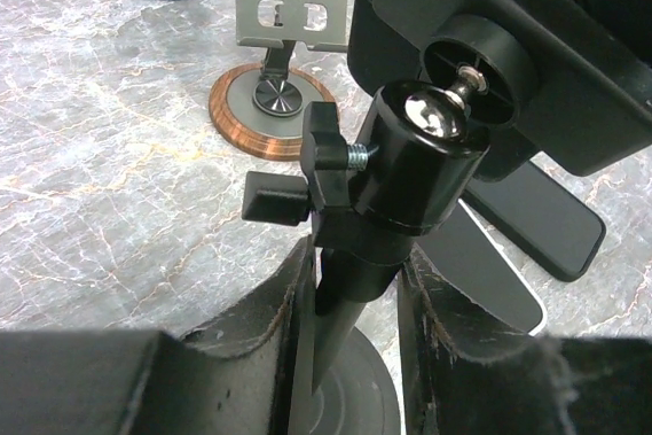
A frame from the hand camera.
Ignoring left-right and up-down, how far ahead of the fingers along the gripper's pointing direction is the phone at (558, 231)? 10.9 cm
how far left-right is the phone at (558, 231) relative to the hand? right by 14.3 cm
